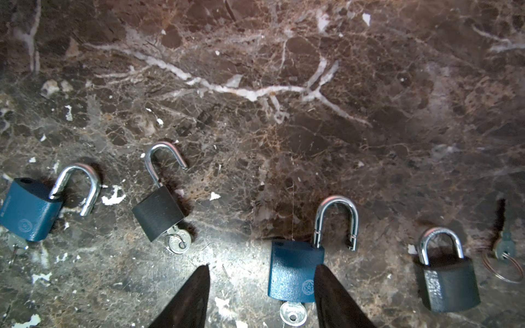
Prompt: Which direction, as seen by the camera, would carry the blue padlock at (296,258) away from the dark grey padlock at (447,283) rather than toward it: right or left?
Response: left

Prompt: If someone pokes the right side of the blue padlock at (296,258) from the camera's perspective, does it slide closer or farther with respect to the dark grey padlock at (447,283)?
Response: farther

